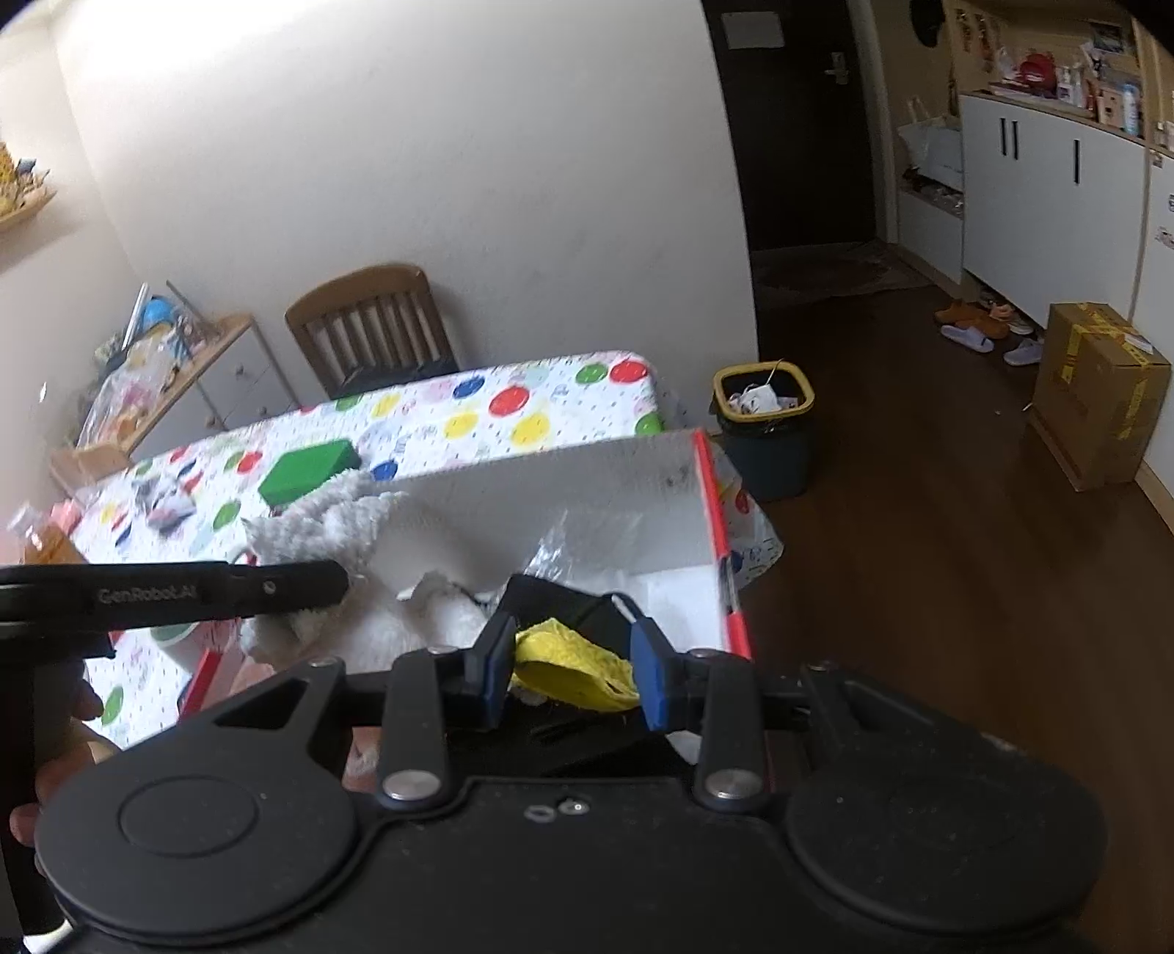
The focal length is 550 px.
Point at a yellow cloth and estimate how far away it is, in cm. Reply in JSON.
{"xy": [556, 664], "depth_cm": 14.6}
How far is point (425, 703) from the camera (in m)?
0.083
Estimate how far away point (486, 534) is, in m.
0.319
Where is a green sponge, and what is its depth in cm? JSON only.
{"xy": [299, 472], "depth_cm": 49.1}
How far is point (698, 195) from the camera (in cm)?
102.2
